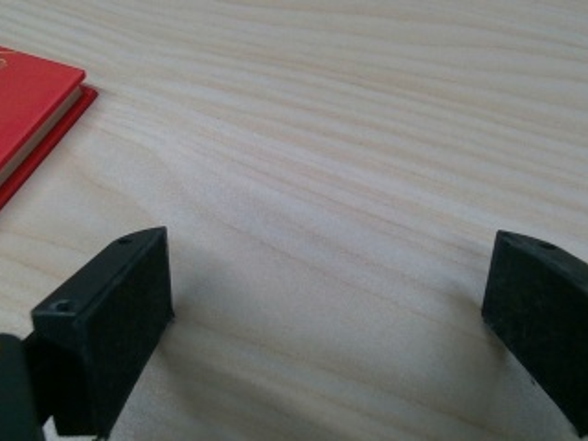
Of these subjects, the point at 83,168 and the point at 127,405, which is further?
the point at 83,168

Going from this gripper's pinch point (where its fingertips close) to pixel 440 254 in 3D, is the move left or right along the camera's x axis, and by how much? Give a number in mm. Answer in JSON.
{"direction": "right", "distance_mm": 33}

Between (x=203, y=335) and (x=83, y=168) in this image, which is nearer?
(x=203, y=335)

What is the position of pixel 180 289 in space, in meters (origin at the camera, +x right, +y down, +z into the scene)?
(-0.030, 0.018, 0.104)

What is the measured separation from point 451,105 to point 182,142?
0.091 meters

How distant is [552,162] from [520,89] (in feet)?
0.106

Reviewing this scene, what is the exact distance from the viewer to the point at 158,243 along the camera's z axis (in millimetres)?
81

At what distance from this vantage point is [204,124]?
13.2cm

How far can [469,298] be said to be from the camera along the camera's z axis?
0.341ft

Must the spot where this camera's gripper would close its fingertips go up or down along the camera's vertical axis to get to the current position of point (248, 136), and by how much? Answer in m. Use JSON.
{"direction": "up", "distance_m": 0.034}

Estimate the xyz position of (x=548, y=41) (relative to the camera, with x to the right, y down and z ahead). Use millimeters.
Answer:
(98, -69, 154)

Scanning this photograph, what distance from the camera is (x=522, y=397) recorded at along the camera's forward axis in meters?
0.093

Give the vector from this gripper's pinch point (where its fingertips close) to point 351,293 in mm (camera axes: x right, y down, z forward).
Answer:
(8, 12, -8)

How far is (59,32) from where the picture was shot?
6.04 inches

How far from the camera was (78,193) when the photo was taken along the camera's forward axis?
11.8cm

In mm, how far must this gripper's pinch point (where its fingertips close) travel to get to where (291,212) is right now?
12

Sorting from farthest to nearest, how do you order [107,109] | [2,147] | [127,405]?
[107,109], [2,147], [127,405]

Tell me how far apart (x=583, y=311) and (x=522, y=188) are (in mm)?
66

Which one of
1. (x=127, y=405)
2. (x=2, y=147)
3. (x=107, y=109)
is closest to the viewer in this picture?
(x=127, y=405)

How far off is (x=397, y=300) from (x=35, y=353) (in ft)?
0.260

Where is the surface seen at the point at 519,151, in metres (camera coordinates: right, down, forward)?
(0.072, -0.022, 0.128)

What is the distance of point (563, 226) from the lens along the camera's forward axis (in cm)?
11.5

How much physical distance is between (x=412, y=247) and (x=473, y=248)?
1.7 cm

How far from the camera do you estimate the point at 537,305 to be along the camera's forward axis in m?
0.073

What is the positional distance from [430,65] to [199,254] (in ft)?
0.354

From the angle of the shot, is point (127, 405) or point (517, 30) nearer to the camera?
point (127, 405)

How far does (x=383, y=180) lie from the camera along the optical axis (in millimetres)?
122
